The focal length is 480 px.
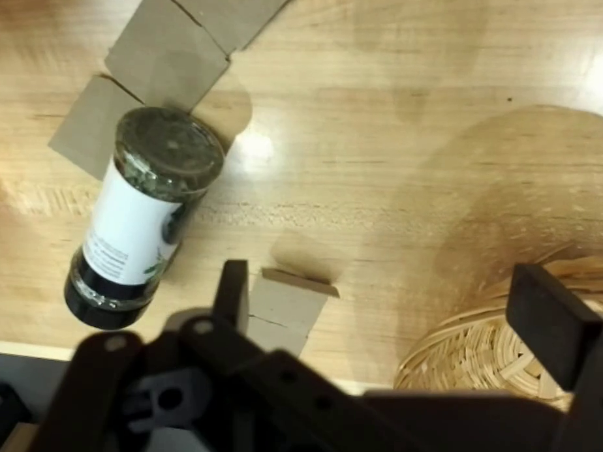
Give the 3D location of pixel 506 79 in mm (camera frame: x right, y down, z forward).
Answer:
(84, -60, 198)

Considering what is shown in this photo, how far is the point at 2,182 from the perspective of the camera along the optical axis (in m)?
0.28

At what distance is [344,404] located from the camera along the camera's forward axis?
8.2 centimetres

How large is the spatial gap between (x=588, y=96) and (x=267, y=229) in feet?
0.53

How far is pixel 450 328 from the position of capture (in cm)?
20.9

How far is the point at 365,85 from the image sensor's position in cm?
20.9

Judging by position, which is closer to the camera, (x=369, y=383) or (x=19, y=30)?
(x=19, y=30)

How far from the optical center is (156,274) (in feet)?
0.79

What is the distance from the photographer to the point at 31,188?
28.2 cm

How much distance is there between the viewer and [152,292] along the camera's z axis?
0.820 feet

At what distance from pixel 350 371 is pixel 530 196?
0.556ft

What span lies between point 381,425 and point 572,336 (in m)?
0.08

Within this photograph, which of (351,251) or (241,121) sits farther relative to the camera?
(351,251)

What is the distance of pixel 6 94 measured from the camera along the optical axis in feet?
0.81

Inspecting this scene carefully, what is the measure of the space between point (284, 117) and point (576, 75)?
0.399 feet

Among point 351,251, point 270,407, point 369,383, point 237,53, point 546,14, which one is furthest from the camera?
point 369,383

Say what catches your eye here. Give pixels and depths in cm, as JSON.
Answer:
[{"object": "folded cardboard strip", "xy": [166, 53], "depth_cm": 21.4}, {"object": "brown wicker basket", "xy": [461, 357], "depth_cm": 28.2}, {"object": "spice jar", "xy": [134, 220], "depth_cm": 21.1}]

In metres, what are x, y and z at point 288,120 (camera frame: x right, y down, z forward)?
(-0.006, -0.050, 0.225)
